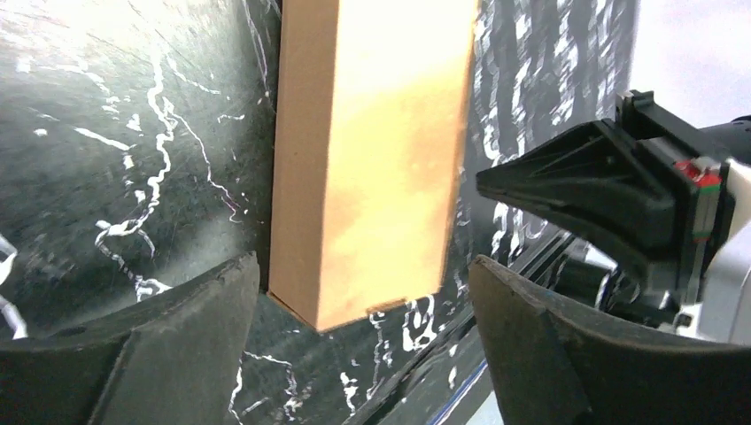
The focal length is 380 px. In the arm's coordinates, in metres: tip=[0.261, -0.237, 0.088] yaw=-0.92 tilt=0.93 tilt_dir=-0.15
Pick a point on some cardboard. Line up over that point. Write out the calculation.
Cardboard: pixel (376, 57)
Where the gripper would land: (308, 239)
Offset right in the picture ≈ 0.033 m
Offset up in the picture ≈ 0.078 m
Picture right, in the arm's axes = (cos(yaw), sin(yaw)) = (cos(-0.92), sin(-0.92)) = (0.606, -0.796)
Picture up, in the arm's axes = (-sin(yaw), cos(yaw)) = (0.796, 0.606)
Move = offset right × picture right + offset up × picture up = 0.033 × (0.606, -0.796) + 0.078 × (0.796, 0.606) = (0.082, 0.021) m
Goal = tip + move = (0.261, -0.237) + (0.082, 0.021) = (0.343, -0.216) m
Distance to move = √(0.082² + 0.021²) = 0.085 m
Lined up before the move (within 0.02 m)? 0.085 ≥ 0.02, so no
